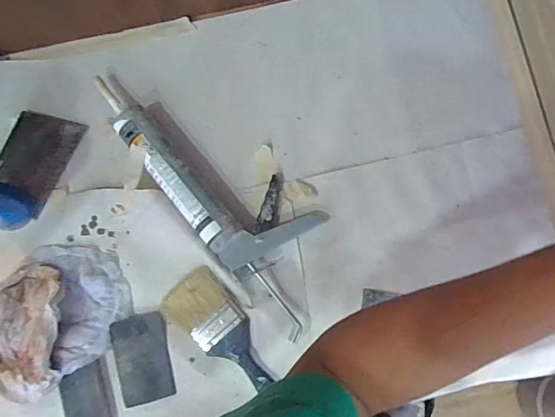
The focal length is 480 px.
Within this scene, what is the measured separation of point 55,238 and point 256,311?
0.325 metres

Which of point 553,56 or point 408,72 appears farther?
point 408,72

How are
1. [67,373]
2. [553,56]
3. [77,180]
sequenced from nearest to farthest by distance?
[553,56] < [67,373] < [77,180]

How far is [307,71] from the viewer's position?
0.725 metres

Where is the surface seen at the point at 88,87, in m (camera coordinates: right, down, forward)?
(-0.298, -0.192, 0.758)

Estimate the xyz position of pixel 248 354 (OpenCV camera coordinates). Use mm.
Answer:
(-40, 205, 675)

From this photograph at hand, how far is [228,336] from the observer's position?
677 mm

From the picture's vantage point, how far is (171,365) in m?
0.686

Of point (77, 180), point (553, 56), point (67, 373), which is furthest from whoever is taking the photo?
point (77, 180)

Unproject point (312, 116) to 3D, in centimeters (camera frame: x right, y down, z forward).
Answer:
(5.2, -13.8, 72.1)

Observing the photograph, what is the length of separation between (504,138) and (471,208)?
11.2 cm

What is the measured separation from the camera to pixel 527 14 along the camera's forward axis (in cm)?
48.4

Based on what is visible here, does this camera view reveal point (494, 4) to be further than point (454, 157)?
No

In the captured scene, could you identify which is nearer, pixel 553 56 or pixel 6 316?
pixel 553 56

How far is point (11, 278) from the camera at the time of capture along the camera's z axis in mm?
710

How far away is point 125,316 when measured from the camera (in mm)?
708

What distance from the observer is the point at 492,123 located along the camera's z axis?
753 mm

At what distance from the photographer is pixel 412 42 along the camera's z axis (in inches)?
29.17

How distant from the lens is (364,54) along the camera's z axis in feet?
2.392

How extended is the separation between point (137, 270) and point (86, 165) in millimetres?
189

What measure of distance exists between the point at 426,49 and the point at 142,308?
58.4 centimetres

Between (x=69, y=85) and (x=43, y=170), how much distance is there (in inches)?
5.40

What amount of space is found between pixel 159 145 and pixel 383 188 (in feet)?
1.078
